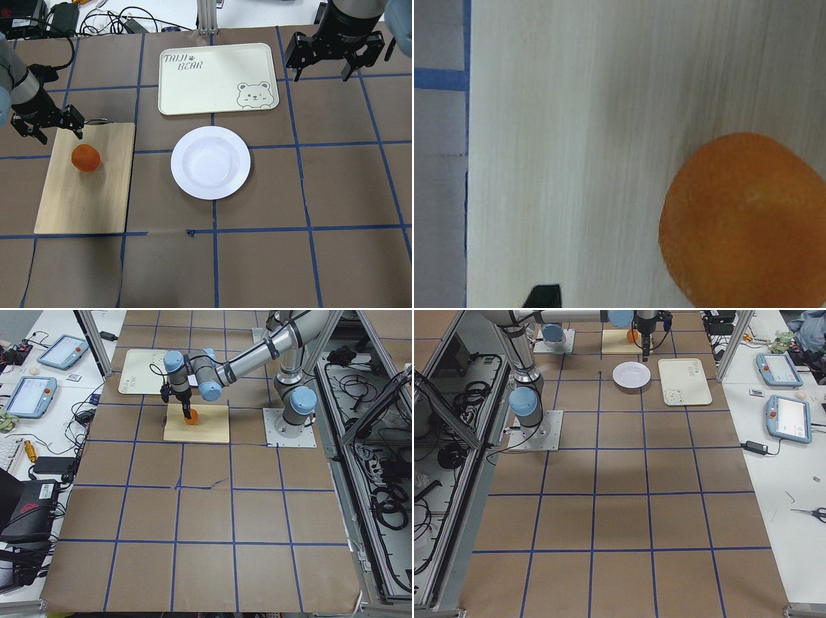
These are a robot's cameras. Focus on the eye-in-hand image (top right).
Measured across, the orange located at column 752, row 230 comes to 2.9 in.
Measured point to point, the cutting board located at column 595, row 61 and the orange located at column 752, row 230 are 4.1 in apart.
